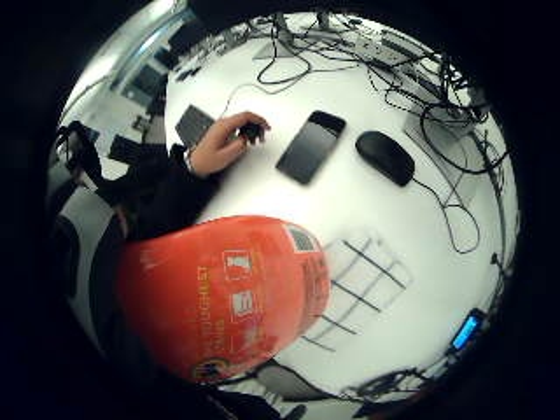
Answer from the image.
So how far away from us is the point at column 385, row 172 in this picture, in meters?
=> 0.179m.
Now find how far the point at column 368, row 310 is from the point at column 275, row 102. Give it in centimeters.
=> 44.6cm.
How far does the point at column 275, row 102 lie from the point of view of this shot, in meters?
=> 0.264m.
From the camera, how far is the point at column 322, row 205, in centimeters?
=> 21.6cm.
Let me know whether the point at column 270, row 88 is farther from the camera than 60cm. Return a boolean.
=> False
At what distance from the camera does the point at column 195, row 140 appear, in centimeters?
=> 32.2cm.
